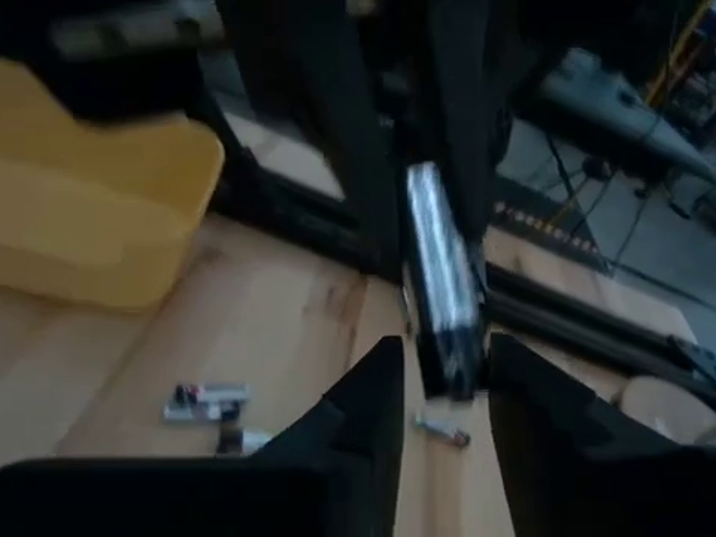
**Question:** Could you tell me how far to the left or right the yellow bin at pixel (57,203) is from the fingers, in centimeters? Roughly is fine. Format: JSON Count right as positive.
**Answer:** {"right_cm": -26}

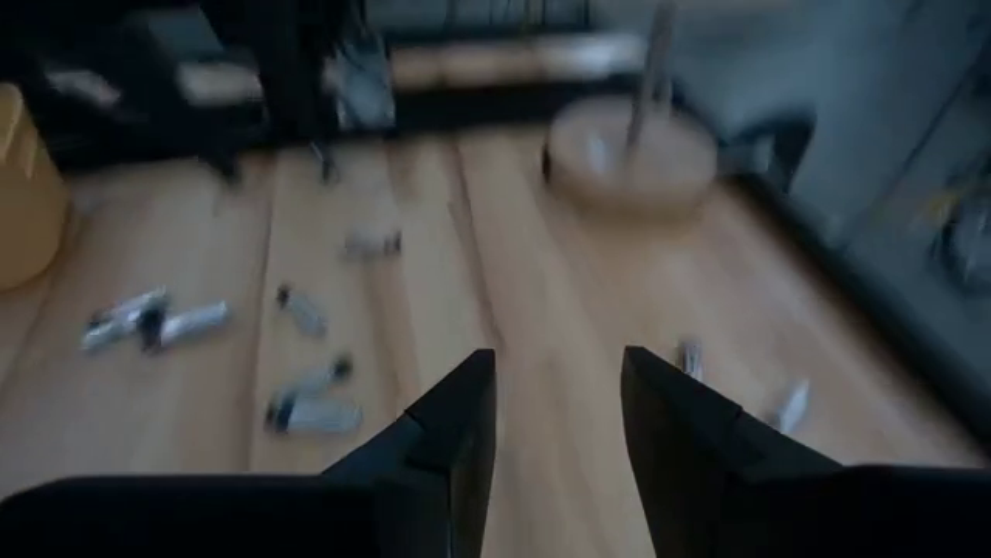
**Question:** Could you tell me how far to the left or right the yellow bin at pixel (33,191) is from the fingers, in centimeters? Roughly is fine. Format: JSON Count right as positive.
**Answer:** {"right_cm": -32}

